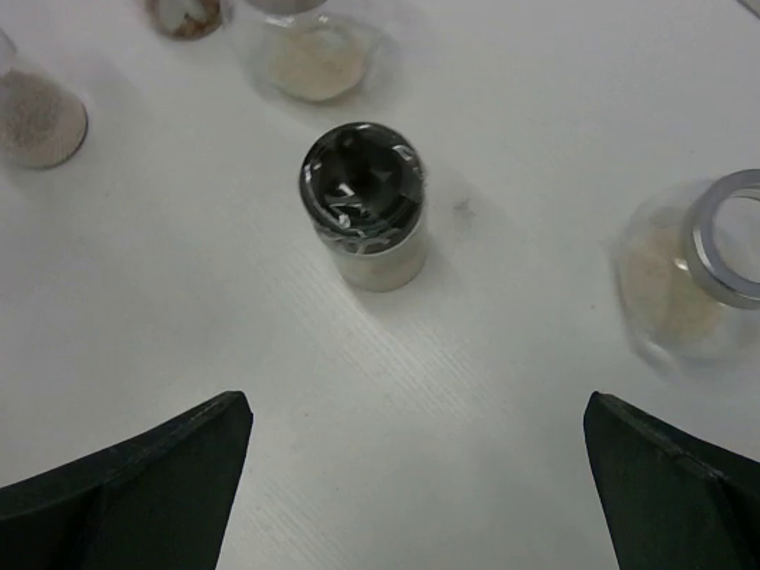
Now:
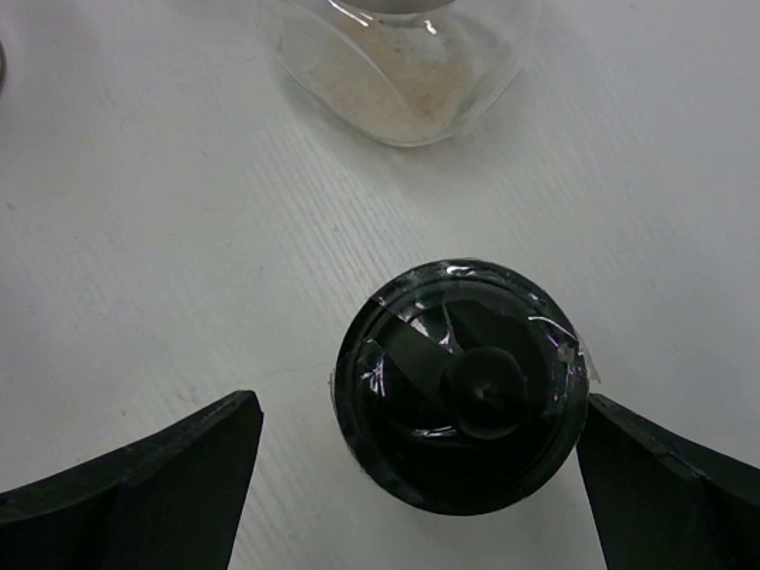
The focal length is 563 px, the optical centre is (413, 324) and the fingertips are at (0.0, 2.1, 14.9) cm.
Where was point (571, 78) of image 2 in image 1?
[423, 38]
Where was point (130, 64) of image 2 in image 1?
[160, 96]
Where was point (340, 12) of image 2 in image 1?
[274, 24]
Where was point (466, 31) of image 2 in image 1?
[352, 28]
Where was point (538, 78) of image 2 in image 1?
[404, 43]
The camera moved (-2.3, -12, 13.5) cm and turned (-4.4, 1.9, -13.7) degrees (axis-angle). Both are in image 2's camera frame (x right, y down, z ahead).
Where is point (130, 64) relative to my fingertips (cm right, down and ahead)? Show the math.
Match in image 1: (160, 96)
Lens distortion: small
Corrected for the turn = (160, 96) rotated by (4.4, -1.9, 13.7) degrees = (197, -19)
Disparity in y = -19 - 64 = -83 px
Pixels from centre = -19 - 324 = -343 px
Depth = (focal length · move down - pixels from centre · move ahead) / disparity = (563 · (-12) - (-343) · 13.5) / (-83) = (-6756 - (-4630.5)) / (-83) = -2125.5 / (-83) = 25.6 cm
Right of the camera ≈ -13.0 cm
Down from the camera ≈ -12.1 cm
From the fingertips = (right, down, depth) - fingertips = (-13.0, -12.1, 25.6) - (0.0, 2.1, 14.9) = (-13.0, -14.2, 10.7) cm
Between the fingers? no
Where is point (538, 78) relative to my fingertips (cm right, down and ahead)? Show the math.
Match in image 1: (404, 43)
Lens distortion: small
Corrected for the turn = (404, 43) rotated by (4.4, -1.9, 13.7) degrees = (460, -9)
Disparity in y = -9 - 78 = -87 px
Pixels from centre = -9 - 324 = -333 px
Depth = (focal length · move down - pixels from centre · move ahead) / disparity = (563 · (-12) - (-333) · 13.5) / (-87) = (-6756 - (-4495.5)) / (-87) = -2260.5 / (-87) = 26.0 cm
Right of the camera = (x - centre x) · depth / focal length = (538 - 413) · 26.0 / 563 = 5.8 cm
Down from the camera = (y - centre y) · depth / focal length = (78 - 324) · 26.0 / 563 = -11.4 cm
From the fingertips = (right, down, depth) - fingertips = (5.8, -11.4, 26.0) - (0.0, 2.1, 14.9) = (5.8, -13.5, 11.1) cm
Between the fingers? no
